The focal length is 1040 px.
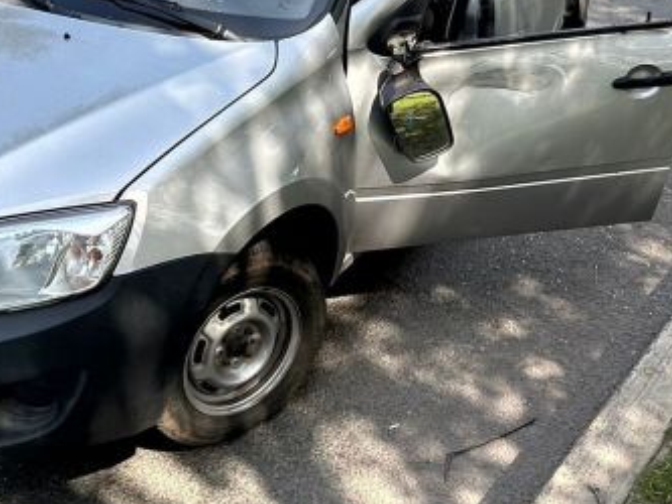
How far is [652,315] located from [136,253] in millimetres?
2386

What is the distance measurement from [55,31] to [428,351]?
176cm

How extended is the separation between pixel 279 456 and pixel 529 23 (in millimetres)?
2121

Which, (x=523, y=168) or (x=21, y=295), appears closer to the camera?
(x=21, y=295)

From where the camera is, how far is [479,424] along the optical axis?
3544 mm

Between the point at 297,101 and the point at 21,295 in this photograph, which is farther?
the point at 297,101

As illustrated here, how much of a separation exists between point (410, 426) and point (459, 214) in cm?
77

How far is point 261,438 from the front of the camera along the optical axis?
3403mm

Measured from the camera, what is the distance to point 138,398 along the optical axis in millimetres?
2793

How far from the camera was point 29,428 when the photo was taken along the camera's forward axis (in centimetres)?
266

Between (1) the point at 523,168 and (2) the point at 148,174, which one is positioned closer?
(2) the point at 148,174

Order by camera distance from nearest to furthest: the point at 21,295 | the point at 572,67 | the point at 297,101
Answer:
the point at 21,295, the point at 297,101, the point at 572,67

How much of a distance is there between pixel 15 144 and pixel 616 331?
2.45 meters

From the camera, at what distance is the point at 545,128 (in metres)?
3.67

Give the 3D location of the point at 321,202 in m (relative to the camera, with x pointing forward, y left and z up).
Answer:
(3.17, 0.04, 0.15)

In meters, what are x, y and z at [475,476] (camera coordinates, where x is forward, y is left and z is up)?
(3.30, -0.44, -0.71)

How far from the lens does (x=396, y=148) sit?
339cm

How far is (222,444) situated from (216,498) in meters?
0.24

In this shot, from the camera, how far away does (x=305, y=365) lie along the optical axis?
3456 millimetres

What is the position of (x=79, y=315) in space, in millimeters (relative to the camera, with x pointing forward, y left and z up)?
(2572, 635, -158)

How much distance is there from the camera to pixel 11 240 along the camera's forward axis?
255cm

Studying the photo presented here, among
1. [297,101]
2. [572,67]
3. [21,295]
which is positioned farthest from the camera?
[572,67]

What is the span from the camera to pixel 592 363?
3.89 m
